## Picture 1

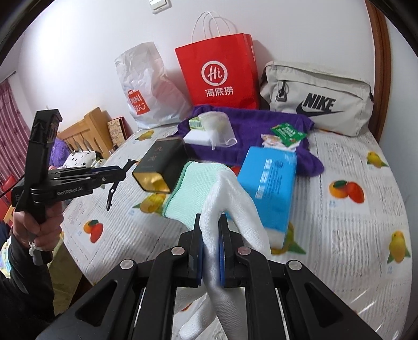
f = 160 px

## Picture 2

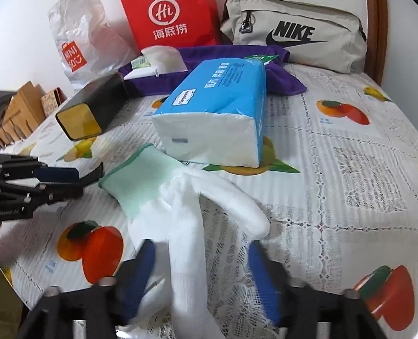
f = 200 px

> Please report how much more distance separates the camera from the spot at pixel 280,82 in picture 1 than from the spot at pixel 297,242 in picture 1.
196mm
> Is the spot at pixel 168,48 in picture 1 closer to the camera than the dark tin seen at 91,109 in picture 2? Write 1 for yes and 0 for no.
0
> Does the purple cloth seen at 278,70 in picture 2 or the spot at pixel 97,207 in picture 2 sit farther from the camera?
the purple cloth seen at 278,70 in picture 2
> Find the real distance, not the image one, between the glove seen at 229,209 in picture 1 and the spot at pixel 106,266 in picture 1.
278mm
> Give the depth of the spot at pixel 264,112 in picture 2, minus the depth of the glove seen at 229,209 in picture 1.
91mm
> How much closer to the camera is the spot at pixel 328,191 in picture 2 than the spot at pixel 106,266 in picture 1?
80mm
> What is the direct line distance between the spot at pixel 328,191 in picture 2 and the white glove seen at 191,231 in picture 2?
119mm
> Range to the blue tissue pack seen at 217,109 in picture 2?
149mm
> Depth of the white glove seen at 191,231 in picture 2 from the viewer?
107mm
